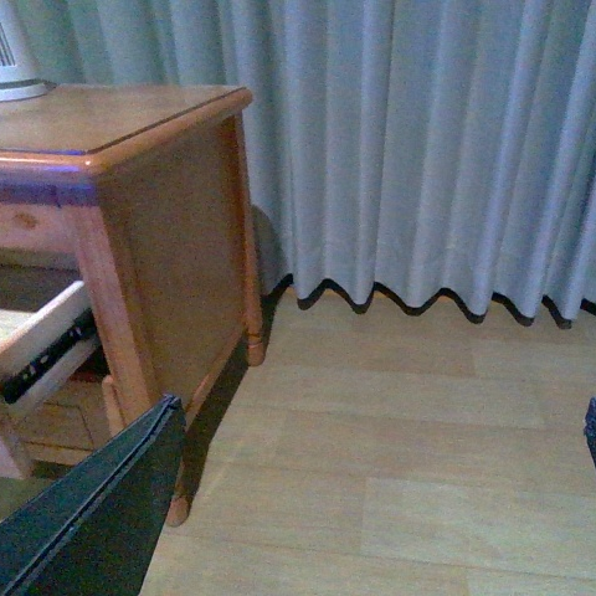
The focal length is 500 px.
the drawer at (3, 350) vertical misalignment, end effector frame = Down 6.4 inches.
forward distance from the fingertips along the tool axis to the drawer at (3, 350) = 9.7 inches.
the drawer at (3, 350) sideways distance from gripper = Left 11.1 inches.
